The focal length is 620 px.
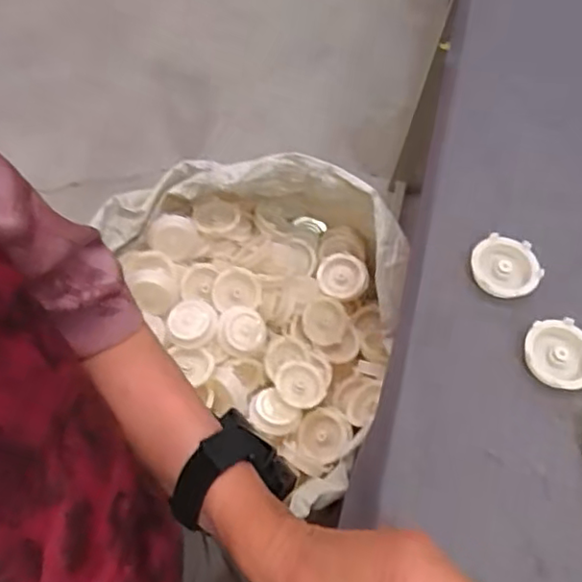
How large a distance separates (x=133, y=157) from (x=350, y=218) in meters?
1.077

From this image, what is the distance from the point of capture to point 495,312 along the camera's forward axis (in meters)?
0.526

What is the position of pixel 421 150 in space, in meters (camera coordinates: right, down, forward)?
(0.287, -0.310, 1.358)

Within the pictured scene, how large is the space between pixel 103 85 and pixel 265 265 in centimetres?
121.8

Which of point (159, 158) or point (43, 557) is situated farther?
point (159, 158)

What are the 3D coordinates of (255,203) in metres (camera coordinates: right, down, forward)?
(-0.046, -0.116, 0.812)

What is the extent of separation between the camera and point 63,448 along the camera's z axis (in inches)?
11.40

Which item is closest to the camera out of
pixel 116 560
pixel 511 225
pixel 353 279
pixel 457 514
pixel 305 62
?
pixel 116 560

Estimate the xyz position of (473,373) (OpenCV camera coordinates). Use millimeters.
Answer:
(146, 66, 497)

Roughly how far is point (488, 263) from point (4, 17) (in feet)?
6.353

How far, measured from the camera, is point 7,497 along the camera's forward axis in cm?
25.0

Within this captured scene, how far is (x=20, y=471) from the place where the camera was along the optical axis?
0.259 m

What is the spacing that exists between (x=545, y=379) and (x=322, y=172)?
0.340m

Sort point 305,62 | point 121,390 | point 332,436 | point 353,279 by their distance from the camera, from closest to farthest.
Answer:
point 121,390 → point 332,436 → point 353,279 → point 305,62

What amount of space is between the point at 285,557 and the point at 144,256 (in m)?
0.439

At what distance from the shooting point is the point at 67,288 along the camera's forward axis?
391mm

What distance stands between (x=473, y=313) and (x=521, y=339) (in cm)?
4.3

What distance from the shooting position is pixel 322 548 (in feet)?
1.102

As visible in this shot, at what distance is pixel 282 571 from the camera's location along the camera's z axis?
0.334 m

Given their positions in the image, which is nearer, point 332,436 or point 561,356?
point 561,356

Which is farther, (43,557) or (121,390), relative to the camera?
(121,390)

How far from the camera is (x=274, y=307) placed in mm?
747

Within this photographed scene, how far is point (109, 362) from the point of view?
1.282 feet
